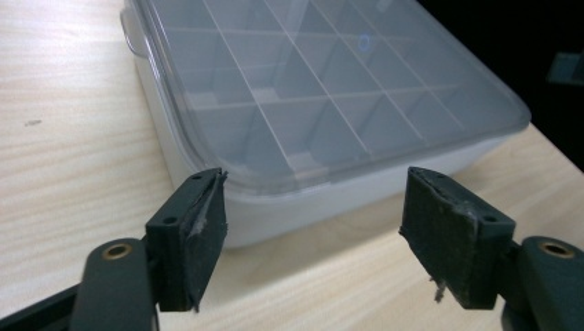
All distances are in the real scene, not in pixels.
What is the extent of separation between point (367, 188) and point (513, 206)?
0.24 metres

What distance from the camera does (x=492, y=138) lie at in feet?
0.77

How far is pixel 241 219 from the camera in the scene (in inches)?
6.16

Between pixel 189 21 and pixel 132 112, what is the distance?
0.08 metres

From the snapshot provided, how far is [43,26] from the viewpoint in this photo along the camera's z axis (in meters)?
0.24

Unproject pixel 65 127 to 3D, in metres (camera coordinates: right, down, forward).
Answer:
(-0.156, -0.026, 0.203)

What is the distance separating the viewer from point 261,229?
0.18 m

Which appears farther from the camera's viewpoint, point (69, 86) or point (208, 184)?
point (69, 86)

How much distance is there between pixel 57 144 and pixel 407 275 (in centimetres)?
26.8

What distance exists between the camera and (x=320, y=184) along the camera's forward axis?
0.482 feet

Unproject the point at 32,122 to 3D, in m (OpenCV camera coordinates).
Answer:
(-0.173, -0.029, 0.198)

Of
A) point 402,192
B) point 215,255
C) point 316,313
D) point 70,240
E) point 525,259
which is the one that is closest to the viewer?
point 525,259

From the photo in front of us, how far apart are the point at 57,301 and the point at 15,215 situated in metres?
0.15

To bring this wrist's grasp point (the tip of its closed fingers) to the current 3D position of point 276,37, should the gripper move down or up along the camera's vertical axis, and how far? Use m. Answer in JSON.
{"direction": "up", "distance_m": 0.114}

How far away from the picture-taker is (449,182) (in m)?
0.09

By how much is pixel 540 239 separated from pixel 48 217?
0.22 meters

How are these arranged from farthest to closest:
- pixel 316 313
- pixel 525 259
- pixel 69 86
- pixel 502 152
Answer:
pixel 502 152 > pixel 69 86 > pixel 316 313 > pixel 525 259

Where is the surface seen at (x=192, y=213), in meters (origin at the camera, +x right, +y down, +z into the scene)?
(-0.024, 0.011, 0.072)

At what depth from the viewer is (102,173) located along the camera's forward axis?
19.5cm

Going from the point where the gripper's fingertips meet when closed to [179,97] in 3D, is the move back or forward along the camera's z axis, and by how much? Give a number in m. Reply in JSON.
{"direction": "forward", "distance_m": 0.032}

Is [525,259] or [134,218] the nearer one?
[525,259]

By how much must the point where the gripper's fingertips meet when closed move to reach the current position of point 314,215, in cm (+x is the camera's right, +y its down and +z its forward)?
(0.6, 2.7, 9.5)

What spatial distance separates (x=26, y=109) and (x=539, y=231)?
485 millimetres

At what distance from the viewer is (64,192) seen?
180 millimetres

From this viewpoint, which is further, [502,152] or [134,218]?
[502,152]

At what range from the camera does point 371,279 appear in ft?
0.73

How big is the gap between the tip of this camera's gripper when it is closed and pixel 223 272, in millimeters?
108
